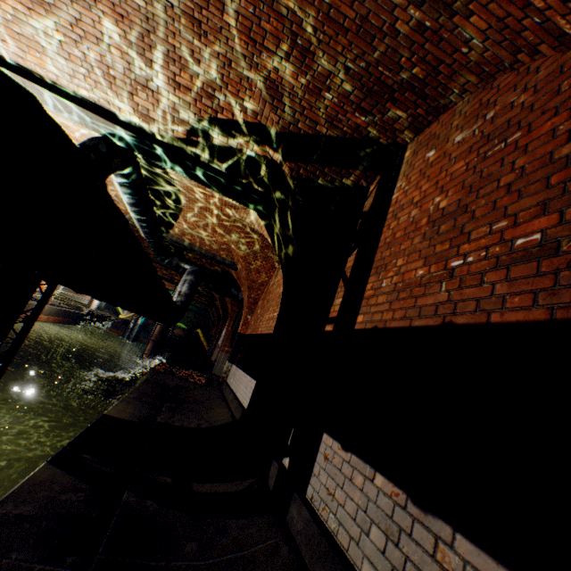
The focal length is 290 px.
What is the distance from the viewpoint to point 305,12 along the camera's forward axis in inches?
105

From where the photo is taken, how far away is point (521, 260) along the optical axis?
159 centimetres

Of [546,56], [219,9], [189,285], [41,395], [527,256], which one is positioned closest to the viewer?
[527,256]

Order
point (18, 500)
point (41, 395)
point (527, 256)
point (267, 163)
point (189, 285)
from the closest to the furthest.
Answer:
point (527, 256)
point (18, 500)
point (267, 163)
point (189, 285)
point (41, 395)

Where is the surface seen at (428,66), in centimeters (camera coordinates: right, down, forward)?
(134, -205, 267)

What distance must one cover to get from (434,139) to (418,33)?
3.24ft

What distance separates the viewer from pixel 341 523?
2.03 metres

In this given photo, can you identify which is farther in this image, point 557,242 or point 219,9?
point 219,9

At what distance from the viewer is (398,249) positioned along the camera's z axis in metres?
2.84

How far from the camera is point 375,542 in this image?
1.72m

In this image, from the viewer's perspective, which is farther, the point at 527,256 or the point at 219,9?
the point at 219,9

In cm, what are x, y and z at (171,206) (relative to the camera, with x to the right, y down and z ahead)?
(-322, -223, 808)

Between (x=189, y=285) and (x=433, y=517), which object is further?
(x=189, y=285)

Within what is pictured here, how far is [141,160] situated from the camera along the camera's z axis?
6.03 m

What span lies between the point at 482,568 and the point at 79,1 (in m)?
5.93

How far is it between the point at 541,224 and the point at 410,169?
2007 mm

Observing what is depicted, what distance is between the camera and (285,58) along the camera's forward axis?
3.16 m

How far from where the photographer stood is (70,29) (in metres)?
3.66

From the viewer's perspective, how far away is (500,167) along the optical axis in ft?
6.65

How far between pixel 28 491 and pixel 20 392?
2127 centimetres

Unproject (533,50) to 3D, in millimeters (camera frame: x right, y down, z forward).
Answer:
(1780, -1684, 2045)

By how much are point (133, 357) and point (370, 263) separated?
1411 inches

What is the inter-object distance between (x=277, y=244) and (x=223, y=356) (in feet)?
29.7
